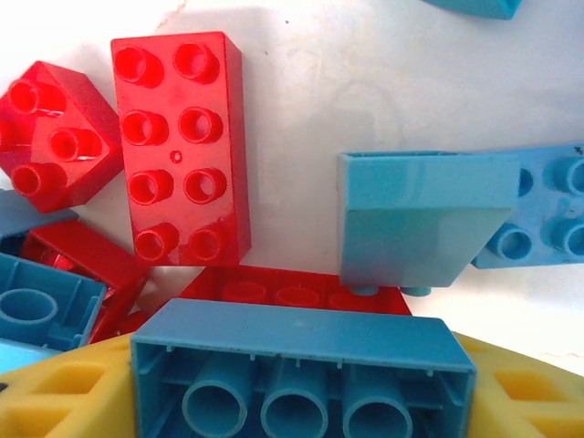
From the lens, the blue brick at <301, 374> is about 0.069 m away.
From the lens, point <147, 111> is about 0.096 m away.
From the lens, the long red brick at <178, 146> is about 0.098 m away.
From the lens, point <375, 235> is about 0.078 m away.
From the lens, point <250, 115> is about 0.113 m away.
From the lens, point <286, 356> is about 0.066 m away.
